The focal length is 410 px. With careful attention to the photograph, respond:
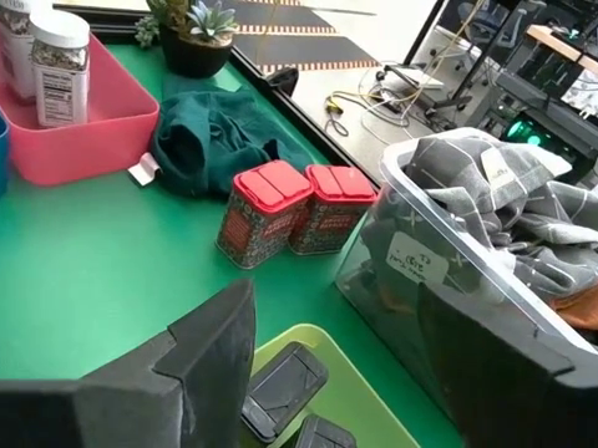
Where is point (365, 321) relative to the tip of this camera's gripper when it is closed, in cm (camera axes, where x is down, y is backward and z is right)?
(7.4, -27.5, 5.2)

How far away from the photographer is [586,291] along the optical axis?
284 millimetres

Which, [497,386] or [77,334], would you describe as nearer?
[497,386]

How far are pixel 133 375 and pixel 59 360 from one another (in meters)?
0.26

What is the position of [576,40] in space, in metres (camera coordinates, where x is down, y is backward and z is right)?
(-1.226, -2.654, 1.848)

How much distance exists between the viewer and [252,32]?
3.00 m

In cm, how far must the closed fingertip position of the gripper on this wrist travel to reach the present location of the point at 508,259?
20.4

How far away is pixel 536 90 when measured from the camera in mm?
2577

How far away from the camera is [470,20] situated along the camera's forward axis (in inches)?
130.76

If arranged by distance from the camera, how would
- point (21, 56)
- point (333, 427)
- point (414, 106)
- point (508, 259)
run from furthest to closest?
point (414, 106), point (21, 56), point (508, 259), point (333, 427)

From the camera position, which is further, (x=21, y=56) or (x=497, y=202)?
(x=21, y=56)

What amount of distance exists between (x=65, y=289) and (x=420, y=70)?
360.2 cm

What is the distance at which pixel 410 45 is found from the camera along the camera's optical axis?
3.55 metres

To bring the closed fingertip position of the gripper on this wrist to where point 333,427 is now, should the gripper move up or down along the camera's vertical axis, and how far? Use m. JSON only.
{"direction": "down", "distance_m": 0.089}

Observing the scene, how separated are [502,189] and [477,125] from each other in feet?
9.67

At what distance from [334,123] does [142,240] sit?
2.26 m

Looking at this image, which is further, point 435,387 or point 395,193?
point 435,387

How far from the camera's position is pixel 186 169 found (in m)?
0.39

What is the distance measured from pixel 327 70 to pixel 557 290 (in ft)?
9.85

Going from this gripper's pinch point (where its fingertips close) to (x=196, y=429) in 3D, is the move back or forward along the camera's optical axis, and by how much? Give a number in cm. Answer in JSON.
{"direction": "back", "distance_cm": 4.4}

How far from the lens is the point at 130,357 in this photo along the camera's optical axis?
65 mm

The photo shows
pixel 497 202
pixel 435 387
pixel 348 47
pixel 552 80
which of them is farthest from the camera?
pixel 348 47

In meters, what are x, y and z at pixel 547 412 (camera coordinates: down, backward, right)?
(0.028, -0.058, 0.037)

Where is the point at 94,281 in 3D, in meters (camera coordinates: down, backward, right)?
(0.045, -0.317, -0.161)

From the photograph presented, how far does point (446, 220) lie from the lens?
0.896 ft

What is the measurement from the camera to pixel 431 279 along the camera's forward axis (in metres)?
0.31

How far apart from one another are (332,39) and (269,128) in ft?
11.10
